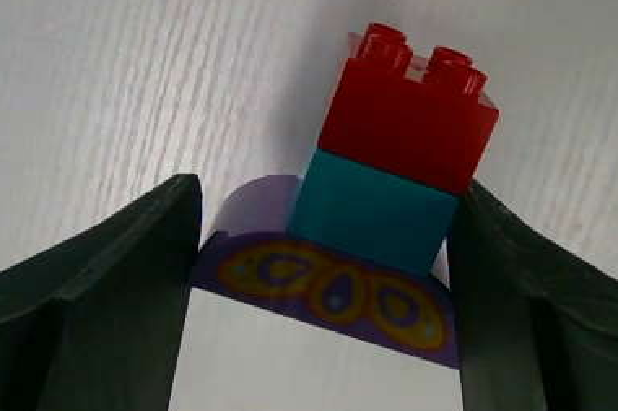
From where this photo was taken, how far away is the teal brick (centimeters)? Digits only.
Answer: 12.7
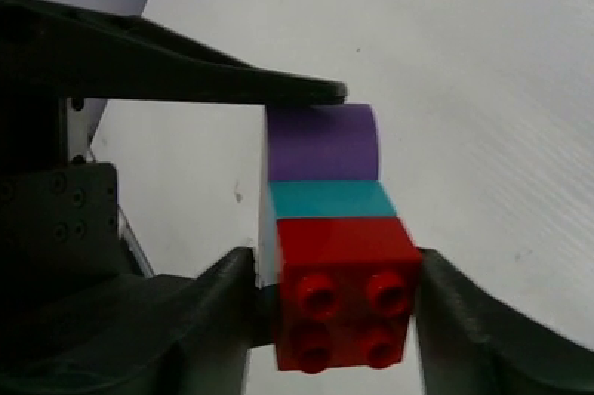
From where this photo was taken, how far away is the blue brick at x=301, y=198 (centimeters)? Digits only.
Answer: 14.8
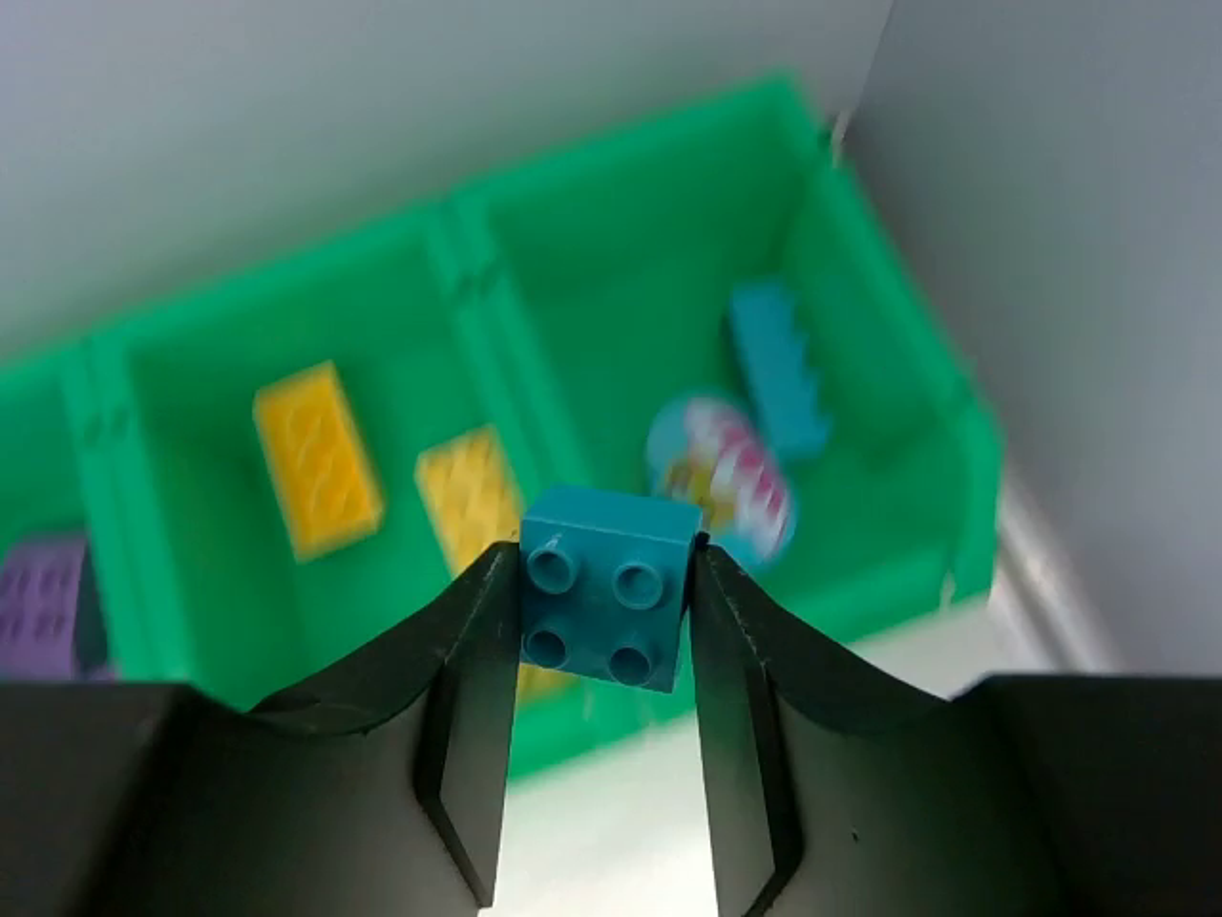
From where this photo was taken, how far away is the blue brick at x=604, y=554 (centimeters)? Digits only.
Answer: 13.2
